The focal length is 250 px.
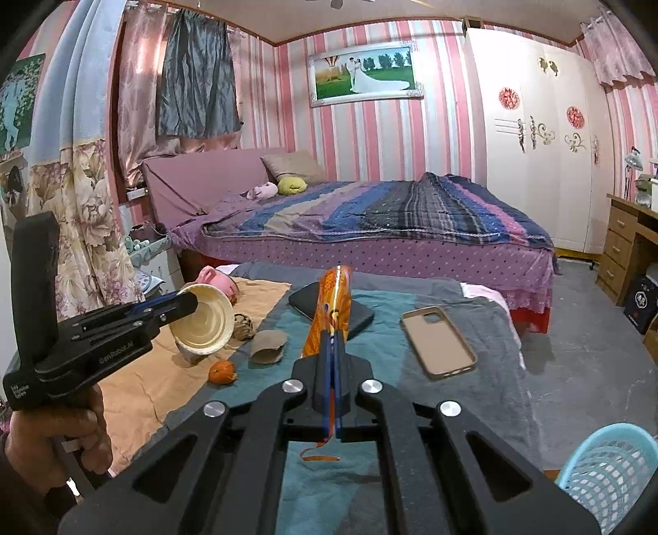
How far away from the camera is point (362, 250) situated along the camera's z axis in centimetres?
97.0

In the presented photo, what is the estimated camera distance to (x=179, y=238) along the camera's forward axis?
135.5 centimetres

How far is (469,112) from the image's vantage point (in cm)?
199.5

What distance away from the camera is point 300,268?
606 mm

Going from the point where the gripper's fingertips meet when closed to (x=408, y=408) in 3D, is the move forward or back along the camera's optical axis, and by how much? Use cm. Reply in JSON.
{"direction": "back", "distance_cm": 6.3}

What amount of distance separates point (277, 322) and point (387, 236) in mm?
620

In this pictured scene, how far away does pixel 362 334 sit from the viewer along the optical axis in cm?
38.1

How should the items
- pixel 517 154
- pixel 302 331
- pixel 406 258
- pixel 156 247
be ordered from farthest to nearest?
pixel 517 154 > pixel 156 247 > pixel 406 258 > pixel 302 331

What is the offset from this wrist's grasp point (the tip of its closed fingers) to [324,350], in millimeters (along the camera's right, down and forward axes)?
(-3, -4, -28)

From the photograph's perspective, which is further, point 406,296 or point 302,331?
point 406,296

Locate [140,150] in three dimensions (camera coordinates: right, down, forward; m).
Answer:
(-1.298, -0.824, 1.233)

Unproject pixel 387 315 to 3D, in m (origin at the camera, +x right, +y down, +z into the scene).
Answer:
(0.096, 0.075, 0.411)

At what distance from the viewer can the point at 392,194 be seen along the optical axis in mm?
1571

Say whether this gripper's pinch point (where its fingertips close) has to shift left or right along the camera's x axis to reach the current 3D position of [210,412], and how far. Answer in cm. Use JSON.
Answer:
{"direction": "left", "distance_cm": 3.7}

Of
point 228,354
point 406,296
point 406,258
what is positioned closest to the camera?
point 228,354

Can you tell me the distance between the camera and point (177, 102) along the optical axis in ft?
4.335

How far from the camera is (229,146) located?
6.846 ft

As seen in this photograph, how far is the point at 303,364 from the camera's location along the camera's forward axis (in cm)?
9.6

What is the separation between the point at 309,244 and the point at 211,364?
2.489ft

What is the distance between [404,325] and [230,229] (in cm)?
111.8

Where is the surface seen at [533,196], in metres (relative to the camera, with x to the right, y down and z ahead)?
(1.783, -0.643, 1.614)

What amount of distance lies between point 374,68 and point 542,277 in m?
2.717

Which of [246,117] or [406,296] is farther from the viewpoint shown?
[246,117]

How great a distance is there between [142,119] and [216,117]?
2.366 feet

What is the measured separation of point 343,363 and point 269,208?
4.596ft

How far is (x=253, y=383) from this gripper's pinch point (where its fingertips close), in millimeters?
232

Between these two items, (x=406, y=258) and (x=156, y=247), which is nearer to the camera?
(x=406, y=258)
